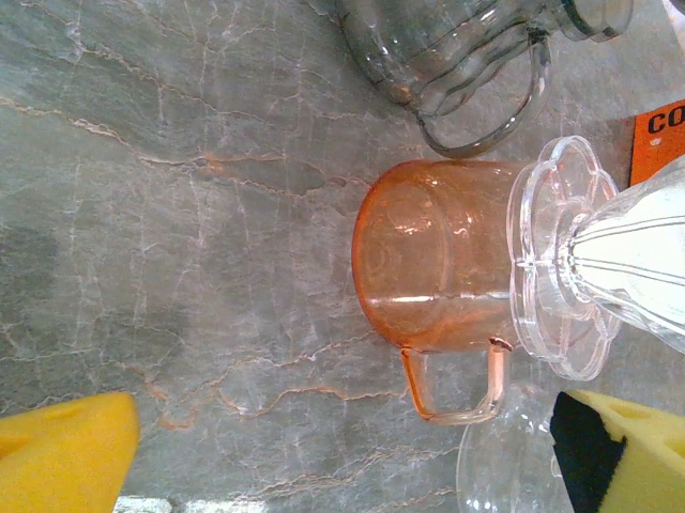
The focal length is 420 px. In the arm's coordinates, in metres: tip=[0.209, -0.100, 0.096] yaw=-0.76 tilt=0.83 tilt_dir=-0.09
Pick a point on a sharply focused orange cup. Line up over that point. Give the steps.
Sharply focused orange cup: at (428, 257)
Spot straight below the gripper: (192, 353)
Gap right in the image ≈ 0.082 m
Gap up in the image ≈ 0.037 m
Image right, in the arm's axes = (cos(yaw), sin(yaw)) = (cos(-0.76), sin(-0.76)) = (0.725, -0.689)
Image up, in the arm's axes = (-sin(yaw), cos(yaw)) = (0.689, 0.725)
Move = gap right · image right + gap up · image up = 0.082 · (0.725, -0.689) + 0.037 · (0.689, 0.725) = (0.085, -0.030) m
New position = tip + move = (0.209, -0.100) + (0.085, -0.030) = (0.294, -0.130) m
Distance to move = √(0.085² + (-0.030)²) = 0.090 m
Lined up before the move (within 0.02 m)? 0.090 ≥ 0.02, so no
